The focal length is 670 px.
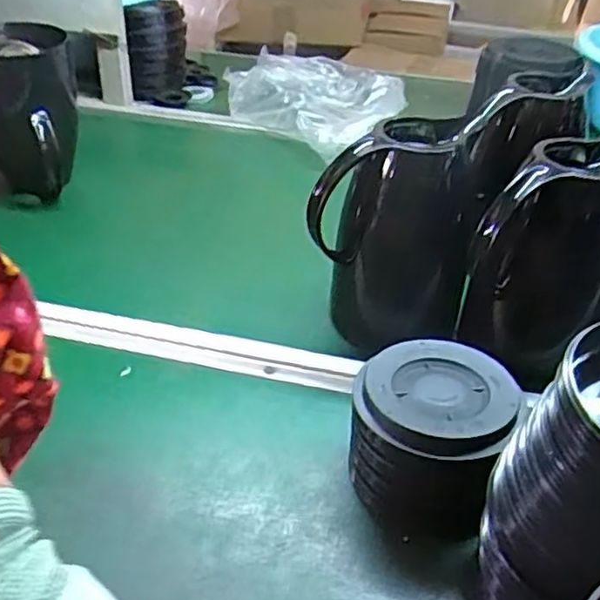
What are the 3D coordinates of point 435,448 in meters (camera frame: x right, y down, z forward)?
(0.091, 0.099, 0.451)

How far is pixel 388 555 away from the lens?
1.563ft

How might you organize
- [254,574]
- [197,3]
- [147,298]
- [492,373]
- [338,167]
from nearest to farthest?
[254,574], [492,373], [338,167], [147,298], [197,3]

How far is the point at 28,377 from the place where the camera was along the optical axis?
0.661 feet

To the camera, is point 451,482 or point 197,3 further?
point 197,3

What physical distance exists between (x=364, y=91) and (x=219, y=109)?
0.791ft

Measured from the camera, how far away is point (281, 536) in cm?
48.0

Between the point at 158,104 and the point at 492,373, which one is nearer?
the point at 492,373

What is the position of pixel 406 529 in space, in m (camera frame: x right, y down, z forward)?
(0.077, 0.167, 0.489)

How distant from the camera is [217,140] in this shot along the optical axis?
1017 mm

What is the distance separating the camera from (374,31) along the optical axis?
1879mm

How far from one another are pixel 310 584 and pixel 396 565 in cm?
6.4

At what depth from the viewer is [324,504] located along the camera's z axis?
503 millimetres

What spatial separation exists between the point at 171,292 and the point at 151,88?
38.3 centimetres

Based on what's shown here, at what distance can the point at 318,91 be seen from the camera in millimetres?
1068

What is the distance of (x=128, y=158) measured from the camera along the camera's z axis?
1029 millimetres

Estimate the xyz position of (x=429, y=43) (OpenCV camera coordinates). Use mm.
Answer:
(355, -704, 1861)

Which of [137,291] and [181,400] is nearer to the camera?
[181,400]

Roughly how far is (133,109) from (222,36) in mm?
749

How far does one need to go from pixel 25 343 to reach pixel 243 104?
92.2 centimetres

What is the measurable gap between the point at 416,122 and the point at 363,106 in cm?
47.6

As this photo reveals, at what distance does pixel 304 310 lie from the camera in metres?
0.918

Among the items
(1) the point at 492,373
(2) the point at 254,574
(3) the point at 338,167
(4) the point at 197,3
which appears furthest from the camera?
(4) the point at 197,3
